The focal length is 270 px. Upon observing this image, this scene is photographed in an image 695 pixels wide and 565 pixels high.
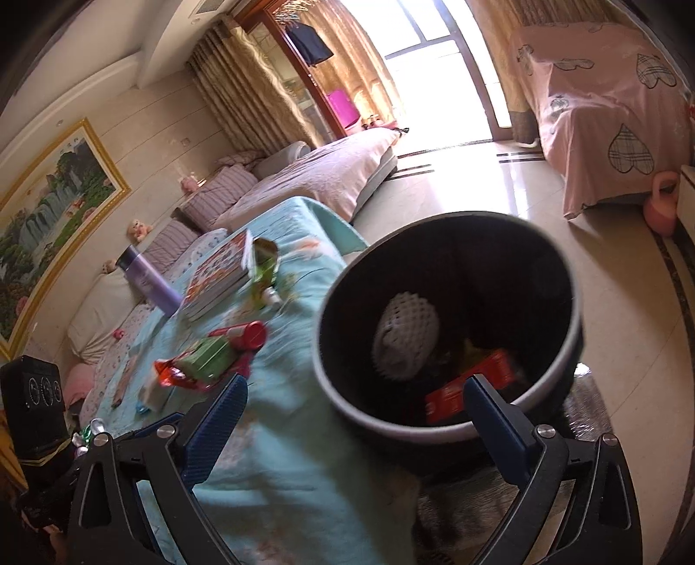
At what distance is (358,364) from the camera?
0.786 feet

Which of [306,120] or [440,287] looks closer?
[440,287]

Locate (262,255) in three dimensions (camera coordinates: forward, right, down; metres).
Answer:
(0.379, -0.134, -0.063)

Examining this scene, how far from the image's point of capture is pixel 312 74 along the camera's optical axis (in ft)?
5.755

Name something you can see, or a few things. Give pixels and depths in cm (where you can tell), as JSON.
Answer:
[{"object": "black bin", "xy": [452, 322], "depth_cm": 29.2}, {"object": "white foam net", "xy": [404, 339]}, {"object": "red carton", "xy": [450, 397], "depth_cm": 20.1}]

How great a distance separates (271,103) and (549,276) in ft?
8.682

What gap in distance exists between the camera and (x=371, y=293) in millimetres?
263

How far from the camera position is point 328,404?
18.2 centimetres

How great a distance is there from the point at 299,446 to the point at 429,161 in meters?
2.065

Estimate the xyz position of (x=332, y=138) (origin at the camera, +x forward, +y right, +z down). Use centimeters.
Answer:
(225.0, -19.3, -153.6)

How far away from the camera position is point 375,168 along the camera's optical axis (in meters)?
1.557

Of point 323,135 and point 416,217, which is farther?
point 323,135

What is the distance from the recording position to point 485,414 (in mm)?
84

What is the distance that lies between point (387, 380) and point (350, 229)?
608 mm

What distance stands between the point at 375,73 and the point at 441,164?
2.071 m

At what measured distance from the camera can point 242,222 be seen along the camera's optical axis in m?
1.648

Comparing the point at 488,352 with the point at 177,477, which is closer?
the point at 177,477

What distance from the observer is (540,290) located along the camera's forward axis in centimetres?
18.6
